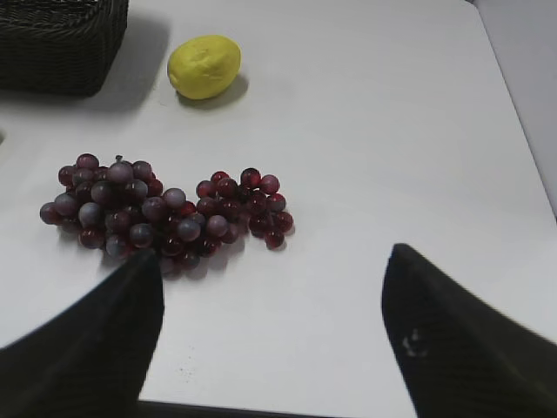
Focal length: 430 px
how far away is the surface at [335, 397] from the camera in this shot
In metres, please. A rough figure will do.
Depth: 0.31 metres.
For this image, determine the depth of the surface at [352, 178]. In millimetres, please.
I'd estimate 433 millimetres.
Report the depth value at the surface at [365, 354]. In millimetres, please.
It's about 330 millimetres away.
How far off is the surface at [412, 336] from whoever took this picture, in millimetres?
102 millimetres.
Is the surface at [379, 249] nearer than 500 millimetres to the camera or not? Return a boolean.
True
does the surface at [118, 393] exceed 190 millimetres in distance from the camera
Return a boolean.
False
